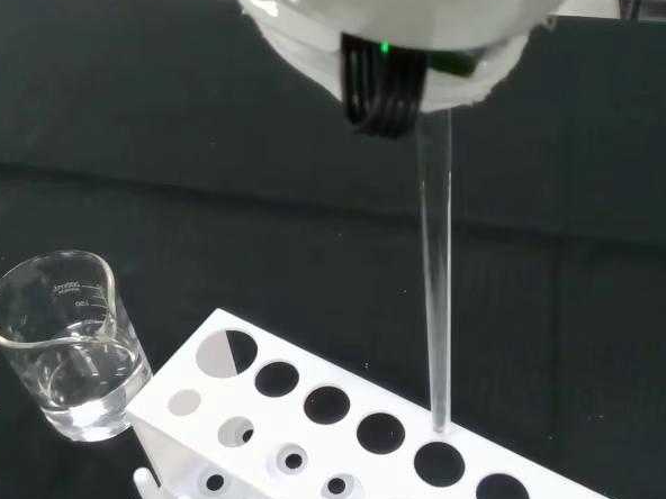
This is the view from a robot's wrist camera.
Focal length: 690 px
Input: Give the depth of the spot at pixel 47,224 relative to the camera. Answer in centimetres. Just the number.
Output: 54.9
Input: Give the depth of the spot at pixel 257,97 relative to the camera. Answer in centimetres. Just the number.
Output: 66.1
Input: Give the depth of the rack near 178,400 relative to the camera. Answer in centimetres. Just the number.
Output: 33.0
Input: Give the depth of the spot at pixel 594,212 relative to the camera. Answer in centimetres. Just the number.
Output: 52.8
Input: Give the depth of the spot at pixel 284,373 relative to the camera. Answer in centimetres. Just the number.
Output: 35.9
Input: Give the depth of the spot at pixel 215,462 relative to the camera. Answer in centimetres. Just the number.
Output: 30.3
